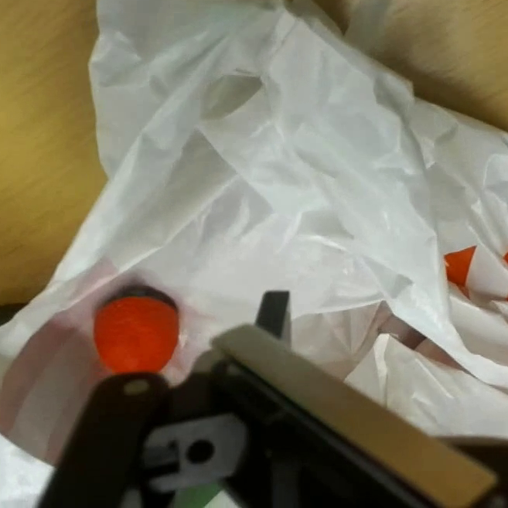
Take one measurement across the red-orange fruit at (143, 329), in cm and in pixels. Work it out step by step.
Actual size ≈ 4.4 cm
Endpoints: (93, 329), (178, 329)
Apparent size = 178 - 93 = 85 px
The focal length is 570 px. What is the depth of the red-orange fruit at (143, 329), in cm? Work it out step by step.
Distance = focal length * actual size / apparent size = 570 * 4.4 / 85 = 29.5 cm
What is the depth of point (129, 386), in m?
0.100
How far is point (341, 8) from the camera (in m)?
0.254
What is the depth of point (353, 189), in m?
0.220
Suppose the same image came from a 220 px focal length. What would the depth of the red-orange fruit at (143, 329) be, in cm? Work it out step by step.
Distance = focal length * actual size / apparent size = 220 * 4.4 / 85 = 11.4 cm
